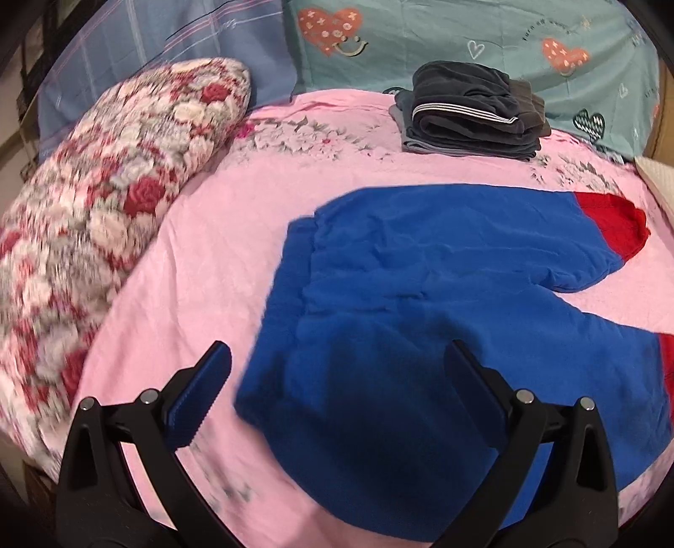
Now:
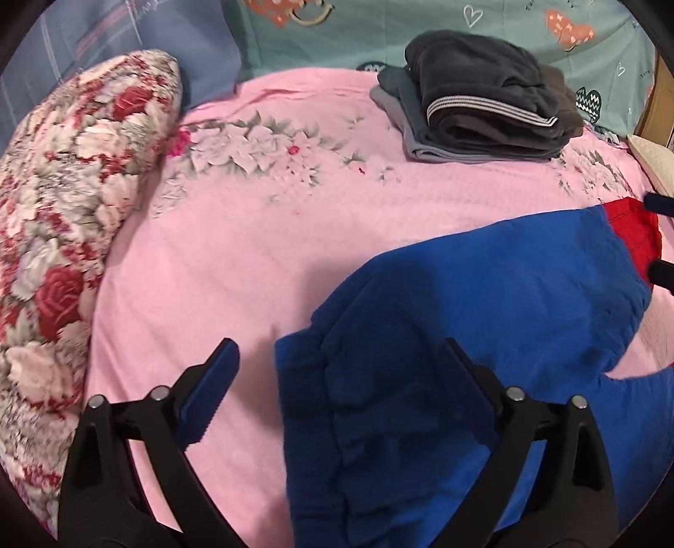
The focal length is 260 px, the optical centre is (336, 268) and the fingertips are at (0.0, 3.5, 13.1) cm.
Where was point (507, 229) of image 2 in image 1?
[464, 190]
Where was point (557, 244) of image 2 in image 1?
[514, 207]
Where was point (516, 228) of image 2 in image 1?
[472, 190]
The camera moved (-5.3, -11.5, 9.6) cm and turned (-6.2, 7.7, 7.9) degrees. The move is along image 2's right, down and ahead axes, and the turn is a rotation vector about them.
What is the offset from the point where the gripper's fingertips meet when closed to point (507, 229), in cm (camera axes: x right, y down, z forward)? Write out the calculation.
Same point in image 1: (464, 190)
Lens distortion: too large to triangulate
Depth ≈ 19.7 cm
Right of the camera ≈ 15.6 cm
Down from the camera ≈ -3.5 cm
From the fingertips = (right, down, depth) − fingertips = (15.6, -3.5, 19.7) − (0.0, 3.5, 13.1) = (15.6, -7.0, 6.6) cm
Would the fingertips close on that exact spot? no
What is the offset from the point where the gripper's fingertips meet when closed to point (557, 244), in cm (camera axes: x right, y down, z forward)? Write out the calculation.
Same point in image 1: (514, 207)
Lens distortion: too large to triangulate
Depth ≈ 19.0 cm
Right of the camera ≈ 22.4 cm
Down from the camera ≈ -2.4 cm
From the fingertips = (right, down, depth) − fingertips = (22.4, -2.4, 19.0) − (0.0, 3.5, 13.1) = (22.4, -5.9, 5.9) cm
Would the fingertips close on that exact spot? no
